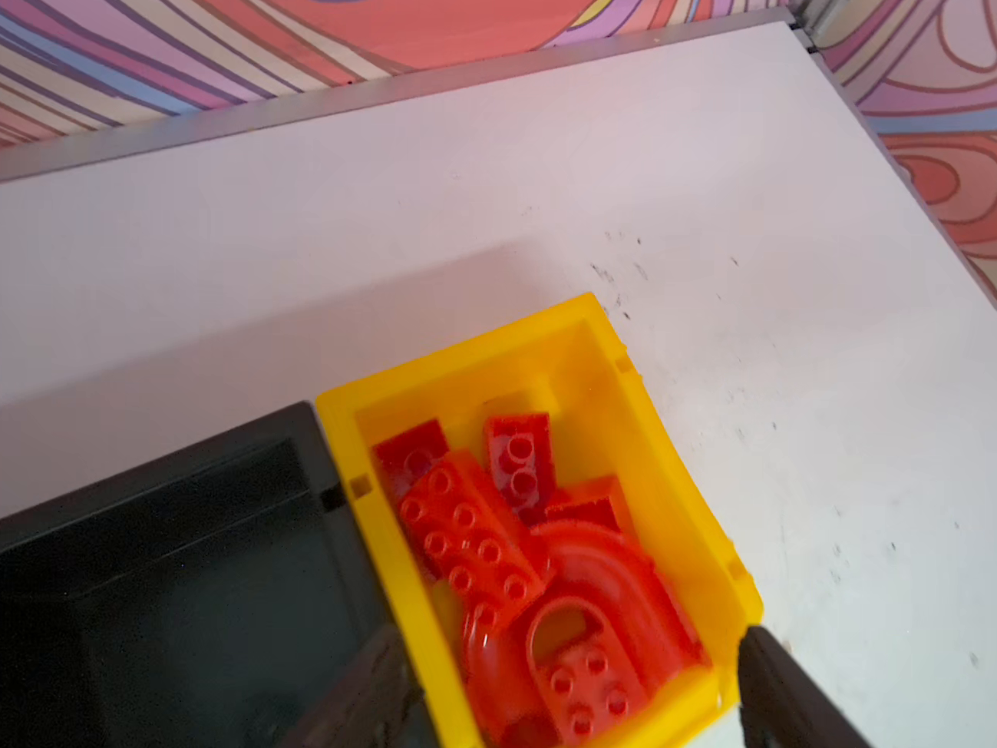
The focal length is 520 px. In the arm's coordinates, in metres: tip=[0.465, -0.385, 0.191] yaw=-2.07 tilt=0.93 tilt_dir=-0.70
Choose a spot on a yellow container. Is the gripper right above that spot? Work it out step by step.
Yellow container: at (447, 384)
Going straight down, the gripper lands at: (481, 644)
Error right in the picture ≈ -0.023 m
Error up in the picture ≈ 0.091 m
Picture right, in the arm's axes = (cos(yaw), sin(yaw)) = (cos(-2.07), sin(-2.07)) = (-0.479, -0.878)
Picture up, in the arm's axes = (-sin(yaw), cos(yaw)) = (0.878, -0.479)
Move = error right · picture right + error up · picture up = -0.023 · (-0.479, -0.878) + 0.091 · (0.878, -0.479) = (0.091, -0.023) m
New position = tip + move = (0.465, -0.385) + (0.091, -0.023) = (0.556, -0.408) m
Distance to move = √(0.091² + (-0.023)²) = 0.094 m
Lined up (within 0.02 m)? 0.094 ≥ 0.02, so no
